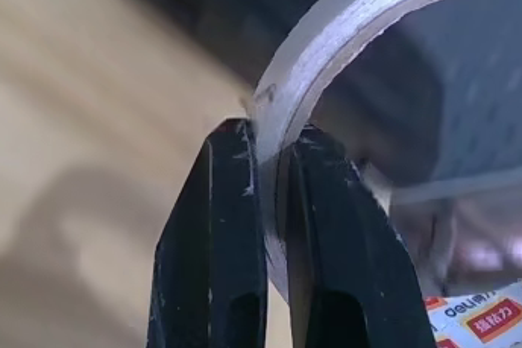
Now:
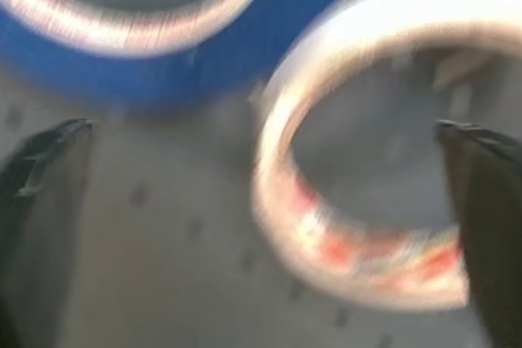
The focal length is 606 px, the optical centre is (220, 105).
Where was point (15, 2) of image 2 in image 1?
out of view
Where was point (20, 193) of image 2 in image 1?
on the gripper
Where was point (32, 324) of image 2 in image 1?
on the gripper
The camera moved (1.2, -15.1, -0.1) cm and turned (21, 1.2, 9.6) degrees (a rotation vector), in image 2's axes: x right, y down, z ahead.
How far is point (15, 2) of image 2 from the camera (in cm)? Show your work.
In image 1: out of view, so can't triangulate
Depth by eye ≈ 14.7 cm
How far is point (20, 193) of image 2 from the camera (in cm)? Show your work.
In image 1: it moves with the camera, so can't triangulate
Depth by eye ≈ 9.6 cm
